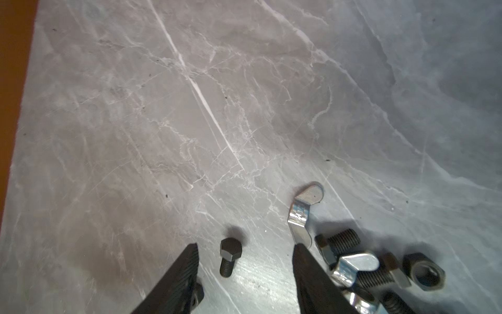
If a text caption were centered exactly between the black screw at column 230, row 246 and the large black nut at column 426, row 274, on which side of the caption would the black screw at column 230, row 246 be: right or left?

left

Suppose I flip the picture like a mirror. Where does the black screw at column 230, row 246 land relative to the large black nut at column 426, row 274: right or left?

right

